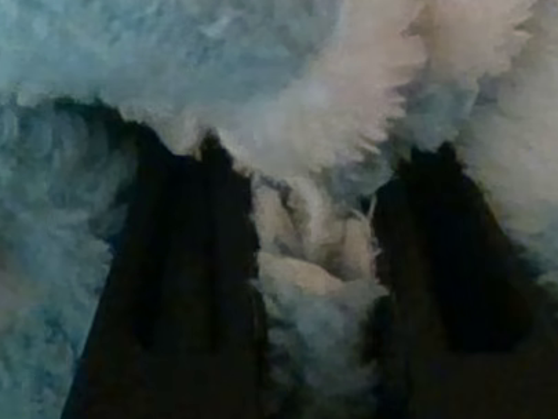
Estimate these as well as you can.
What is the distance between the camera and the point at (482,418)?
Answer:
Roughly 7.5 centimeters from the viewpoint.
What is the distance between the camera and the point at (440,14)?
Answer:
Roughly 9.0 centimeters from the viewpoint.
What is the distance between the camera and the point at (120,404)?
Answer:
Roughly 7.5 centimeters from the viewpoint.
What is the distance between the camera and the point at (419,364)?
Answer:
Roughly 8.0 centimeters from the viewpoint.
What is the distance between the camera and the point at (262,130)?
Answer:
Roughly 9.1 centimeters from the viewpoint.
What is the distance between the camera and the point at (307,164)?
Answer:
Roughly 9.3 centimeters from the viewpoint.
